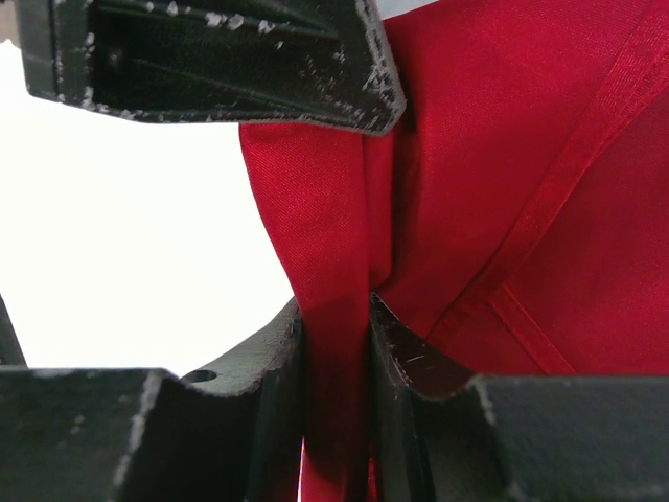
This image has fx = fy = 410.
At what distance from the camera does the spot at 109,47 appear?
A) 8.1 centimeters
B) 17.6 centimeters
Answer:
A
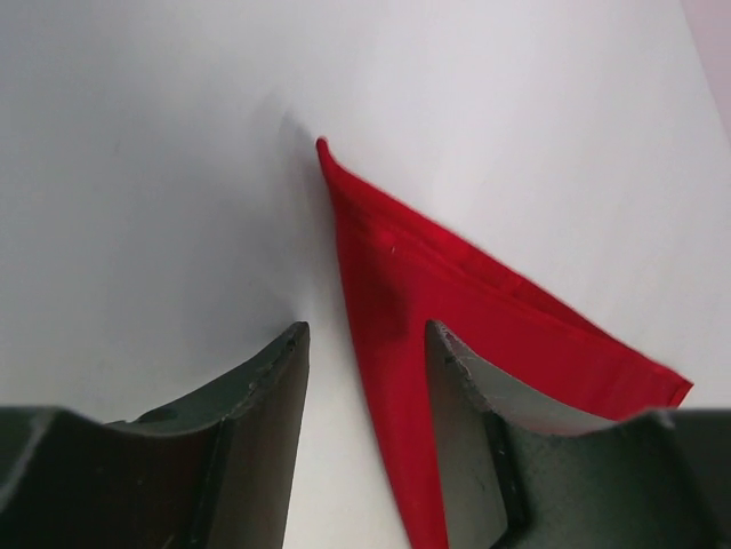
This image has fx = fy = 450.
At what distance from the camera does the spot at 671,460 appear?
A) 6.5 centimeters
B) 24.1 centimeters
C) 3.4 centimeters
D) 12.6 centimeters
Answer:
C
